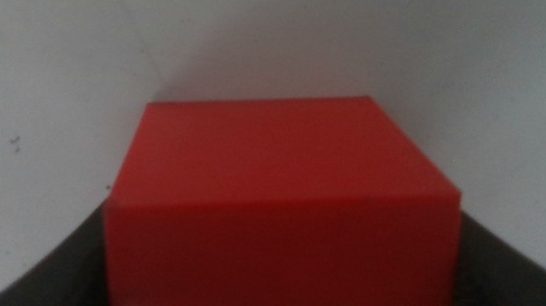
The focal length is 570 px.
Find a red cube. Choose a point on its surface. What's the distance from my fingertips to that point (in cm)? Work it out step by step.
Where the fingertips would meet: at (269, 228), depth ≈ 11.9 cm
Red cube: at (283, 204), depth ≈ 8.9 cm
Ahead = object depth - fingertip depth = 8.9 - 11.9 = -3.0 cm
Right of the fingertips ≈ 0.1 cm
Down from the fingertips ≈ -1.2 cm
Distance = √(ahead² + right² + down²) = √((-3.0)² + 0.1² + (-1.2)²) = 3.2 cm
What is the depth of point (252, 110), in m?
0.13
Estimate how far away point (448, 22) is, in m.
0.14
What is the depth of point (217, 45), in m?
0.13
